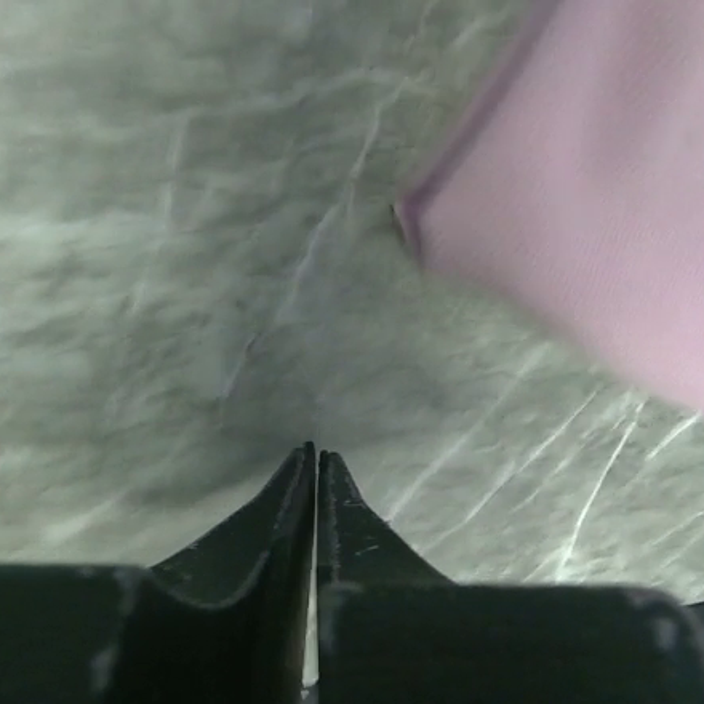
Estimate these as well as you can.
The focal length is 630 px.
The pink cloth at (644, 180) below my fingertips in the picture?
no
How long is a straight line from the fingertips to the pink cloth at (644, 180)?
99 millimetres
